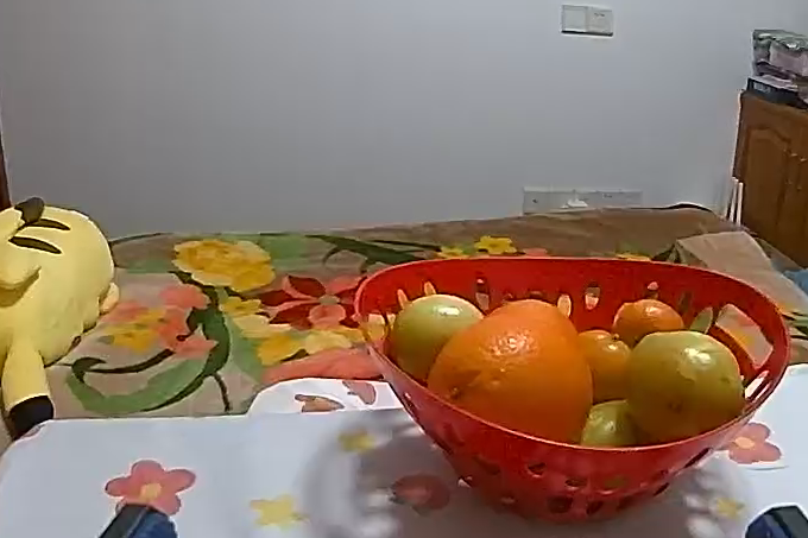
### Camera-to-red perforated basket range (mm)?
335 mm

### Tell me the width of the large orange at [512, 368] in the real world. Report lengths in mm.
74 mm

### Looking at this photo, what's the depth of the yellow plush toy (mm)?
887 mm

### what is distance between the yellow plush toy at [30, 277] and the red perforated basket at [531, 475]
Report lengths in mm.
847 mm

